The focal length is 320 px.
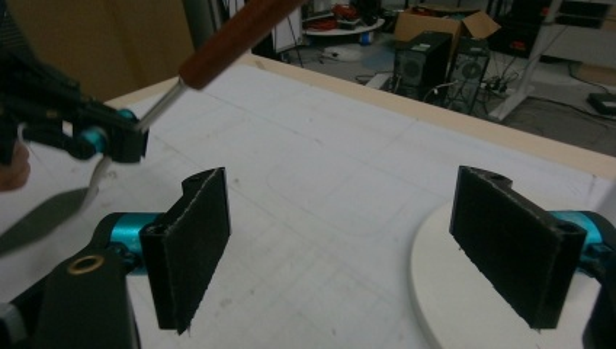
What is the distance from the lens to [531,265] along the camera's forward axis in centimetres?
7.0

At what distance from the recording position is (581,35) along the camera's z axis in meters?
1.451

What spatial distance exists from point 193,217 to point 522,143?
0.431m

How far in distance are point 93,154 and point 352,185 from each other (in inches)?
9.00

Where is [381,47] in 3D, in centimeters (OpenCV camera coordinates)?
(64.5, -111.3, 273.1)

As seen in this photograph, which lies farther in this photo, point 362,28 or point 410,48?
point 362,28

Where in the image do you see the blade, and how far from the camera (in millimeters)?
[44, 214], 325 millimeters

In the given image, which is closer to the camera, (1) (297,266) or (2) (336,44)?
(1) (297,266)

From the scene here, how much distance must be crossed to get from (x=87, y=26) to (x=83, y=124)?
5.738ft

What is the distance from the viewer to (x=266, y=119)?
0.456 m

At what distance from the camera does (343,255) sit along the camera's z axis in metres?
0.263

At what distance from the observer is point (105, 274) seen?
0.189 feet

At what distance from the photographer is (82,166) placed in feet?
1.282

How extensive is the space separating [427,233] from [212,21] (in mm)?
2179

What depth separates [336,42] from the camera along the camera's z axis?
113.44 inches

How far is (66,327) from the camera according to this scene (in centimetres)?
4.6

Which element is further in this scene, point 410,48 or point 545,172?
point 410,48

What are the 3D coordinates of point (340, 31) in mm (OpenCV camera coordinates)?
(291, -1252, 2733)
